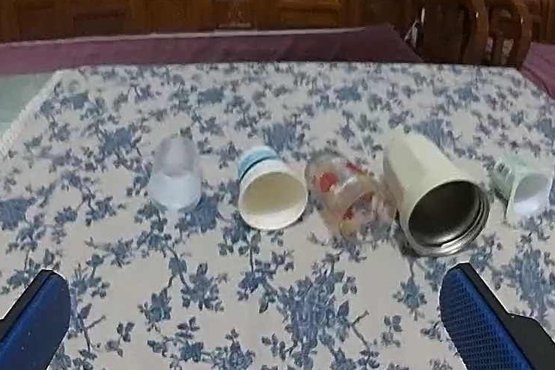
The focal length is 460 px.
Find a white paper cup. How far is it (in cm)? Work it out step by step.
Position in the image: (271, 201)
Edges: (238, 188), (305, 186)
Size in the image = √((305 - 238)² + (188 - 186)²) = 67 px
Physical size ≈ 6.9 cm
Depth = focal length × physical size / size in the image = 460 × 6.9 / 67 = 47.4 cm
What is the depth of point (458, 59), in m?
1.07
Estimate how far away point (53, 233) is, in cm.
46.6
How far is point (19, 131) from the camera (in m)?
0.67
